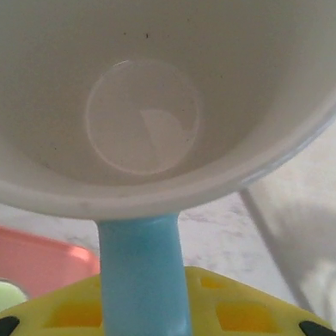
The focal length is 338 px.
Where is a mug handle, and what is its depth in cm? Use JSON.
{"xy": [140, 267], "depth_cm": 5.5}
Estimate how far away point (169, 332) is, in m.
0.053
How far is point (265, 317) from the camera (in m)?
0.067
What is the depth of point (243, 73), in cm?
10.6
